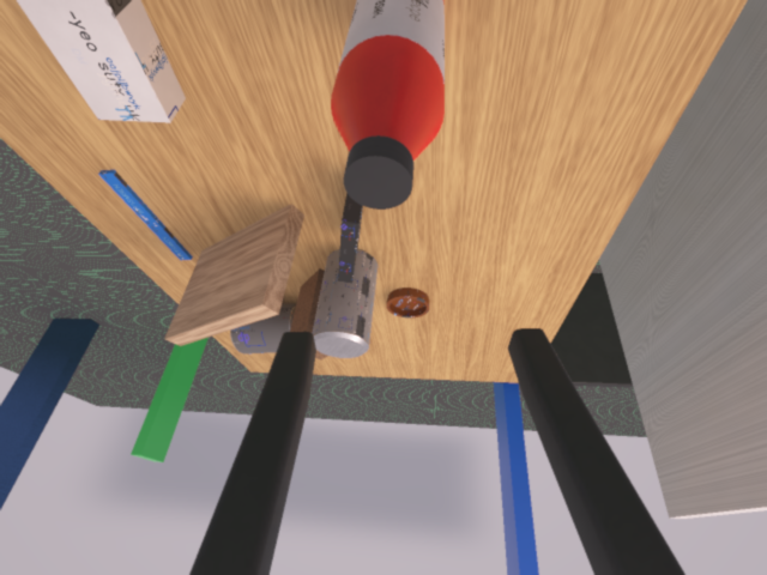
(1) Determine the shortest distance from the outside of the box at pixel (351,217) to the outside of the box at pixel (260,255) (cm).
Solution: ~4.8 cm
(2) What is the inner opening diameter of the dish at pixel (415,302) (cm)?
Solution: ~5.4 cm
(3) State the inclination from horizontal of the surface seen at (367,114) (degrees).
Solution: ~65 degrees
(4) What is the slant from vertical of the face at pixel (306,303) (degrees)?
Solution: ~1 degree
